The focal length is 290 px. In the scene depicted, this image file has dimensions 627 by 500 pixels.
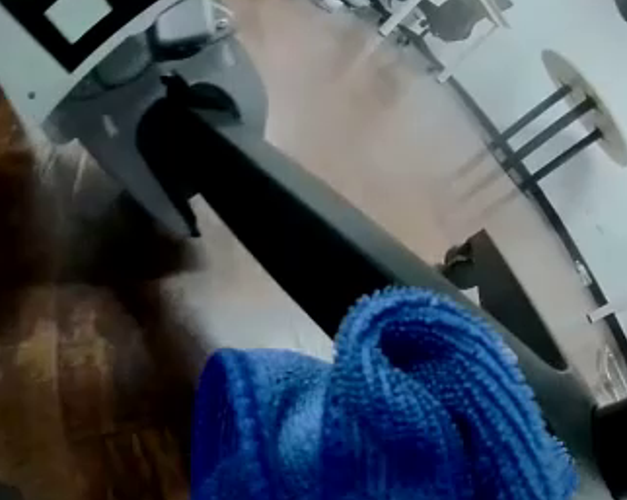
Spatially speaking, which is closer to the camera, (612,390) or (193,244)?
(193,244)

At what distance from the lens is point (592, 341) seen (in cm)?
85.1

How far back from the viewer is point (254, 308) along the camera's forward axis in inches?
9.67

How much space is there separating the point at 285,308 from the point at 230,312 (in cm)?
4.7

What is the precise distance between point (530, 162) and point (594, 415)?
257.5cm

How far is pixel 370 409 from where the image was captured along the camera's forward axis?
0.055 meters

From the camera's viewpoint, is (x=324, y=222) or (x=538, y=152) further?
(x=538, y=152)

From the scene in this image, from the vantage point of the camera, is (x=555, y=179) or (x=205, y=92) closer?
(x=205, y=92)

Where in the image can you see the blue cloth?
[388, 479]

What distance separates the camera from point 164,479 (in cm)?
13.9

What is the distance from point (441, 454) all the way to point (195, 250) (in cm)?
24.8

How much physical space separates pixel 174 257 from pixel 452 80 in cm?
318.5

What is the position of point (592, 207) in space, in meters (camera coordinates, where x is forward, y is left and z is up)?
(1.633, -2.076, 0.474)

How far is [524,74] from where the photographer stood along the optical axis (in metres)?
2.019

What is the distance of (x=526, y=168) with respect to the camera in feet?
6.524

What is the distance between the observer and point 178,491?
0.450 feet

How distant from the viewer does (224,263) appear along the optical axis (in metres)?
0.261

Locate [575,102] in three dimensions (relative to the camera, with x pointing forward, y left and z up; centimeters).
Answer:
(154.9, -174.8, 123.3)
